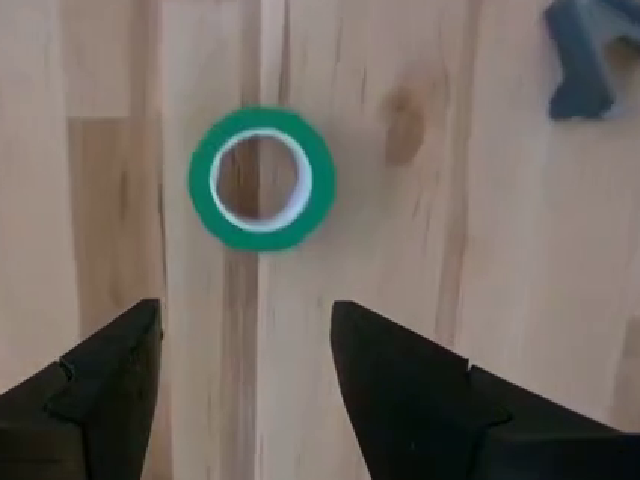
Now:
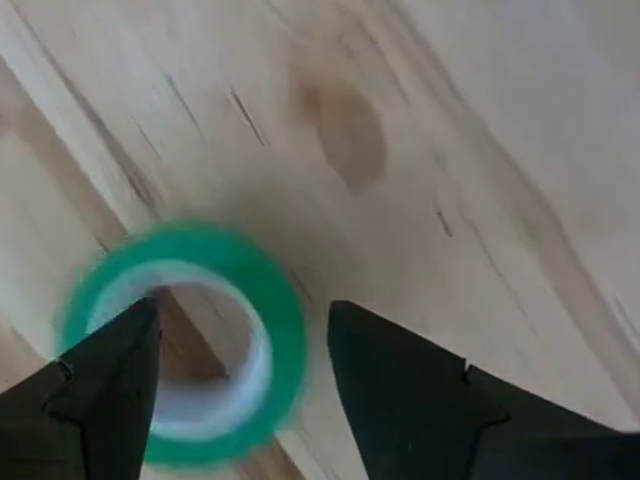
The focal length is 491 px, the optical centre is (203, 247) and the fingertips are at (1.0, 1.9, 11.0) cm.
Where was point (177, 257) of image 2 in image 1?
[279, 128]
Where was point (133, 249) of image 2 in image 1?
[257, 113]
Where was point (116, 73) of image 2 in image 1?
[315, 10]
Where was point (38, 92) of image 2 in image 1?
out of view
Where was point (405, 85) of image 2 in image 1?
[448, 128]
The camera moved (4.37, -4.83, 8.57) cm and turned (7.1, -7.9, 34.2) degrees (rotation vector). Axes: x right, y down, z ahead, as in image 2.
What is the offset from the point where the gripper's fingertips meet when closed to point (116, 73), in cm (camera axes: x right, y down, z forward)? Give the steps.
Same point in image 1: (315, 10)
Lens distortion: small
Without the rotation = (315, 10) rotated by (-7.1, 7.9, -34.2) degrees = (244, 34)
Parallax in x = 244 - 116 = 128 px
Pixels from centre = 244 - 203 = 41 px
Depth = (focal length * move right - pixels from centre * move ahead) / parallax = (491 * 4.37 - 41 * 8.57) / 128 = (2145.67 - 351.37) / 128 = 1794.3 / 128 = 14.0 cm
Right of the camera = (x - centre x) * depth / focal length = (116 - 203) * 14.0 / 491 = -2.5 cm
Down from the camera = (y - centre y) * depth / focal length = (73 - 247) * 14.0 / 491 = -5.0 cm
Offset = (right, down, depth) - fingertips = (-2.5, -5.0, 14.0) - (1.0, 1.9, 11.0) = (-3.5, -6.9, 3.0) cm
Between the fingers? no
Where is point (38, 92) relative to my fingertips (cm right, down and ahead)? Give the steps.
Same point in image 1: out of view, so can't triangulate
Estimated depth ~ 14.2 cm
Right of the camera = (x - centre x) * depth / focal length = (38 - 203) * 14.2 / 491 = -4.8 cm
Down from the camera = (y - centre y) * depth / focal length = (92 - 247) * 14.2 / 491 = -4.5 cm
Offset = (right, down, depth) - fingertips = (-4.8, -4.5, 14.2) - (1.0, 1.9, 11.0) = (-5.8, -6.4, 3.2) cm
Between the fingers? no
